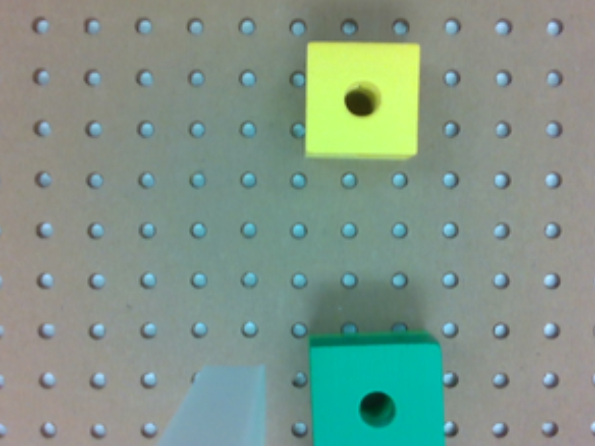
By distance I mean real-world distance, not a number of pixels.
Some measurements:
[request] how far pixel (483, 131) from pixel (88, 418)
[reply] approx 24.4 cm
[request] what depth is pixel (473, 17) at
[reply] I'd estimate 31.0 cm.
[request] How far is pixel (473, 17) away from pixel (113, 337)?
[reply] Looks like 23.9 cm.
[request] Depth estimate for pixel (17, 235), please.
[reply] Pixel (17, 235) sits about 31.2 cm away.
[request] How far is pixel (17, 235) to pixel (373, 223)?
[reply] Best guess: 17.7 cm.
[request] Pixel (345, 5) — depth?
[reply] Roughly 30.9 cm.
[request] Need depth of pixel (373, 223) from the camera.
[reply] It's 31.3 cm away.
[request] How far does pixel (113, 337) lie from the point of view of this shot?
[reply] Depth: 31.4 cm.
